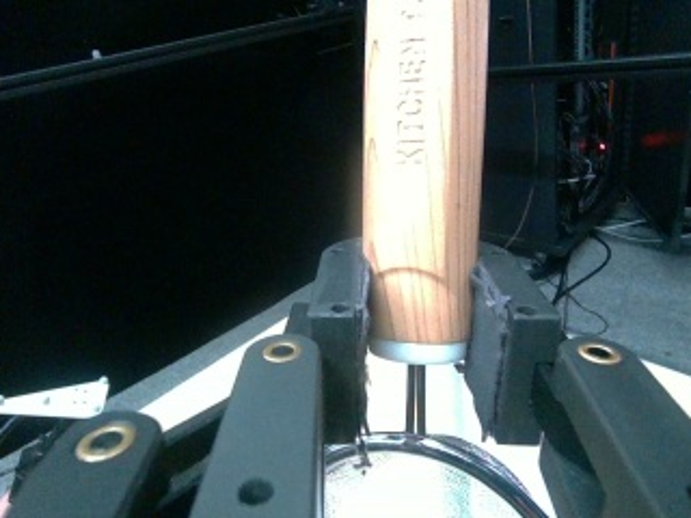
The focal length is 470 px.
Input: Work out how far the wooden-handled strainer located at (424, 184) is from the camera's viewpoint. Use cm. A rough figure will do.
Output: 9 centimeters
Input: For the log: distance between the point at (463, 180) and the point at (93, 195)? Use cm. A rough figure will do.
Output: 122 centimeters
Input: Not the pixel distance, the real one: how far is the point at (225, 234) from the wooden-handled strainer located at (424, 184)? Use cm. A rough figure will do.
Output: 135 centimeters
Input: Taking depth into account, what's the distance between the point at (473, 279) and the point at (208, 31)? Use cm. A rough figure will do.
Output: 133 centimeters
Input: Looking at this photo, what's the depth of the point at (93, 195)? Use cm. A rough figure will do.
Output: 114 centimeters
